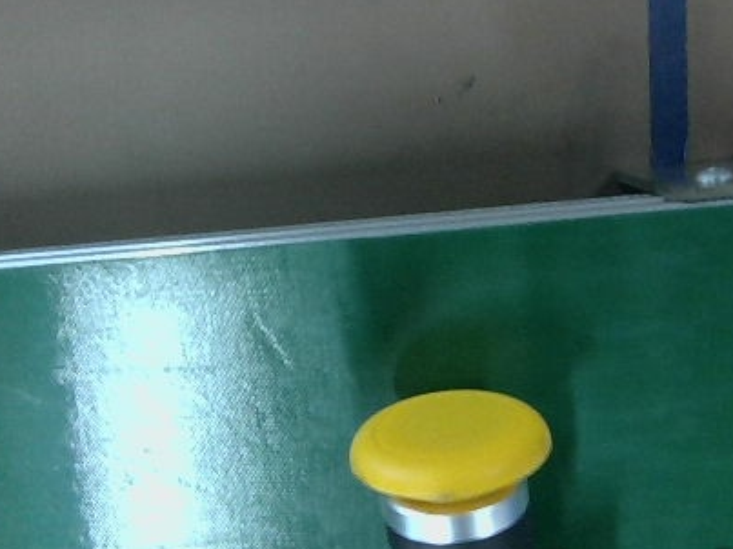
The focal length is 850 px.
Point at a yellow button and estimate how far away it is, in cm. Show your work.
Location: (448, 446)
Opposite edges: (351, 448), (550, 448)
Apparent span = 550 - 351 = 199 px
True span ≈ 4.1 cm
Depth = focal length * true span / apparent span = 850 * 4.1 / 199 = 17.5 cm
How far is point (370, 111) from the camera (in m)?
0.25
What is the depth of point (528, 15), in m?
0.24
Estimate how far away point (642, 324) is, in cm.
17.9
